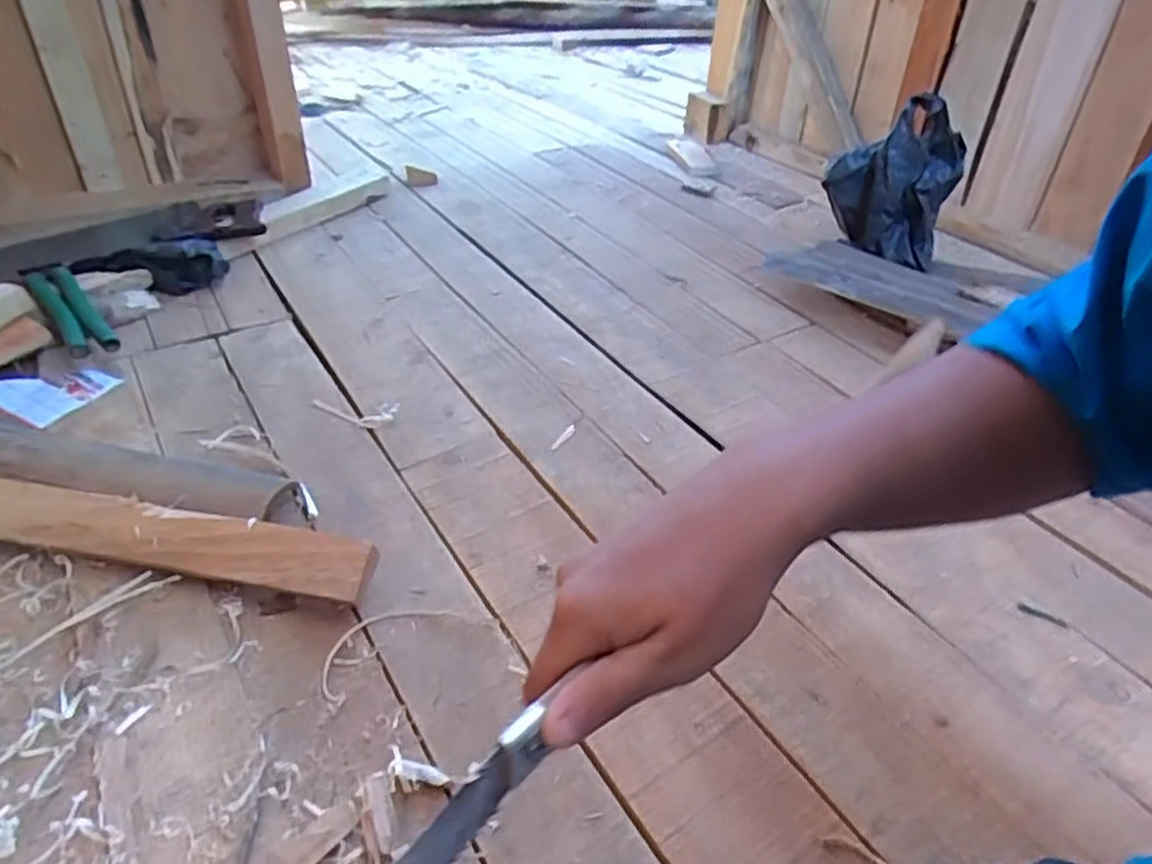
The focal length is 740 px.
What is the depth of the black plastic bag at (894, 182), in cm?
103.8
